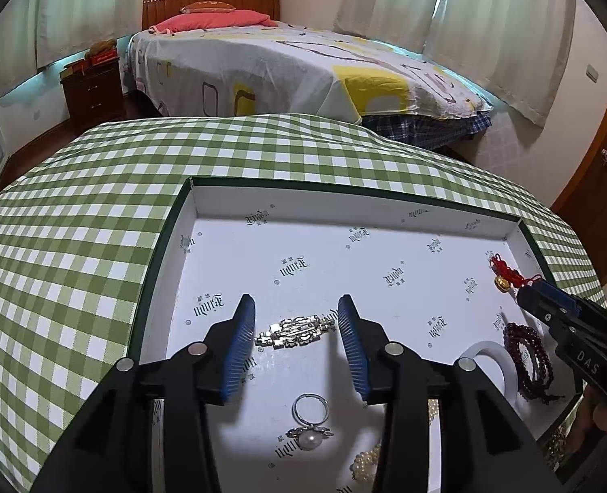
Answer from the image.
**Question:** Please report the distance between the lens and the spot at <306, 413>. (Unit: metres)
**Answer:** The spot at <306, 413> sits 0.108 metres from the camera.

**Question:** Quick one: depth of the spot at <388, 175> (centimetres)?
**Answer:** The spot at <388, 175> sits 24.2 centimetres from the camera.

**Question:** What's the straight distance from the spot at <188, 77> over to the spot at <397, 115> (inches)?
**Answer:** The straight-line distance between the spot at <188, 77> and the spot at <397, 115> is 25.0 inches.

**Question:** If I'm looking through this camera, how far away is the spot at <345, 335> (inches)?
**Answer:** From where the picture was taken, the spot at <345, 335> is about 4.2 inches away.

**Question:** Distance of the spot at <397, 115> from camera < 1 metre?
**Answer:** yes

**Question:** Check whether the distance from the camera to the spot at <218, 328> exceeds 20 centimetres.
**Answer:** no

